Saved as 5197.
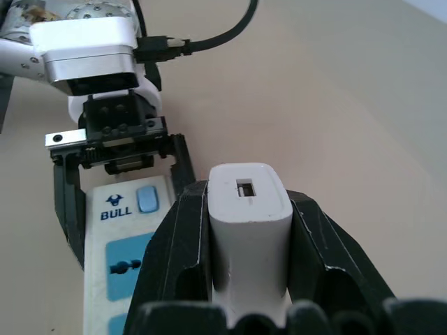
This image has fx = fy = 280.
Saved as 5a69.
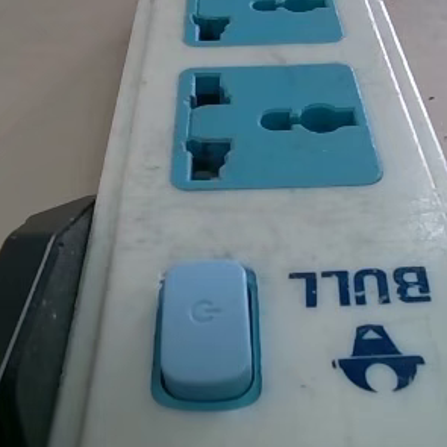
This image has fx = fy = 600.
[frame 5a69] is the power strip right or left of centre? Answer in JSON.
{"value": "right"}

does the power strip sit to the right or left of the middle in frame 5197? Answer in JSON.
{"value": "left"}

